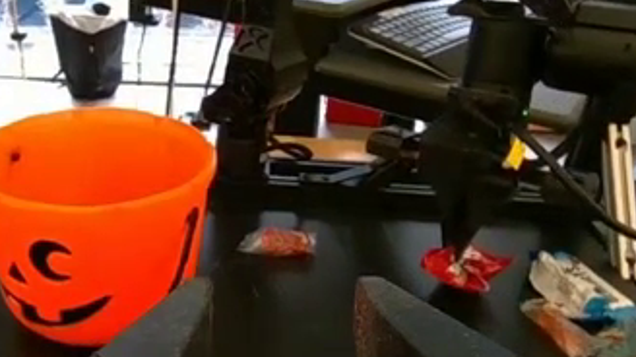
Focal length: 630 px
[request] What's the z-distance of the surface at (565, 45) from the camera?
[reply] 496 millimeters
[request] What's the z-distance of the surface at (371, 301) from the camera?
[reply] 96 millimeters
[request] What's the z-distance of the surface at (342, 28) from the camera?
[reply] 960 millimeters
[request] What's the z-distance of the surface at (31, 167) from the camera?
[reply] 475 millimeters
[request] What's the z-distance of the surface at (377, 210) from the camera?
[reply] 684 millimeters
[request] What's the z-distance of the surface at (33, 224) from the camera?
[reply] 359 millimeters
